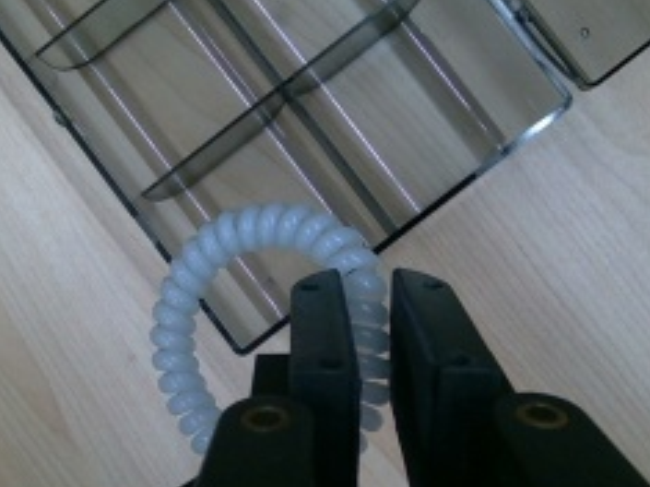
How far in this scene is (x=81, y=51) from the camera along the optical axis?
0.695 feet

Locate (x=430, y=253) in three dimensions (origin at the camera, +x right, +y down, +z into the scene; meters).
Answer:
(0.038, 0.004, 0.220)

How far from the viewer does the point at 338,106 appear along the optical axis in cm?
22.1

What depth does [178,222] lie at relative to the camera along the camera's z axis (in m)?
0.22

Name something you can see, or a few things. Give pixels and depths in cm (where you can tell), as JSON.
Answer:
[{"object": "ring", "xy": [186, 322]}, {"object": "box", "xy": [283, 112], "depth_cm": 22.1}]

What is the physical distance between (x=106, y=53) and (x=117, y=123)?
0.084 feet

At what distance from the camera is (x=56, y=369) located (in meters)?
0.22

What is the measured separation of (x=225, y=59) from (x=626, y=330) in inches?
6.94

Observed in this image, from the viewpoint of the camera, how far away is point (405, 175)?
22.1 centimetres

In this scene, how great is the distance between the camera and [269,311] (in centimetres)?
22.0

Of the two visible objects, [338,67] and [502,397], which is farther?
[338,67]

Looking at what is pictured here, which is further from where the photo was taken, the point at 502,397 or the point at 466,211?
the point at 466,211

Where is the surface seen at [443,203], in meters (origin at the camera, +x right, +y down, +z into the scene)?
(0.042, -0.014, 0.217)

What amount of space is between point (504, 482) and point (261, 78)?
18.4cm

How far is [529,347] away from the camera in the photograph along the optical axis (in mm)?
219

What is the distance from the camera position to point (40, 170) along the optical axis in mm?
223

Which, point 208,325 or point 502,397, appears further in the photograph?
point 208,325

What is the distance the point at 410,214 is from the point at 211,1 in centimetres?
10.6
